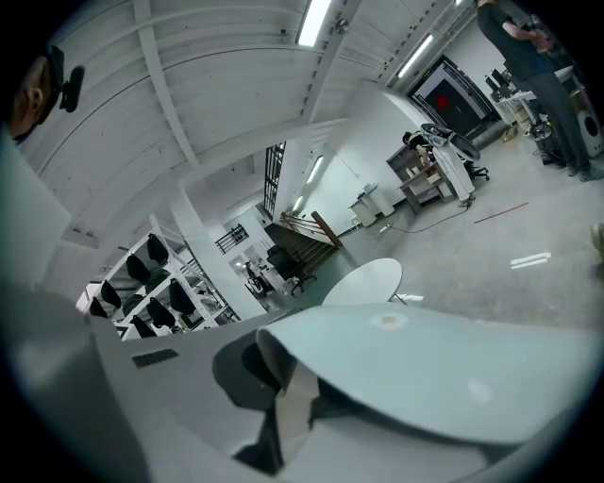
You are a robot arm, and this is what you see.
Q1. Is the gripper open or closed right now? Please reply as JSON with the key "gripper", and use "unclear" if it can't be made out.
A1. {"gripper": "unclear"}

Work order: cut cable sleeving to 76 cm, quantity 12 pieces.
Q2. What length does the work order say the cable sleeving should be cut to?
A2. The cable sleeving should be cut to 76 cm.

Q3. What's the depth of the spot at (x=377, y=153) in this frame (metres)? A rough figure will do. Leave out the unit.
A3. 2.8

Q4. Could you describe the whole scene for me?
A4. This is a tilted fisheye view of a large indoor workspace with a smooth grey floor, pale walls and long ceiling lights. A pale surface fills the foreground with a round white table behind it, and there are white shelves holding dark items on the left. A person in dark clothes stands at the upper right, and part of another person's head shows at the upper left.

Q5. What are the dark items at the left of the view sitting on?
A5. White shelves

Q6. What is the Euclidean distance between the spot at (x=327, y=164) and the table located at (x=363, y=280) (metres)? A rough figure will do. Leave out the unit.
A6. 4.3

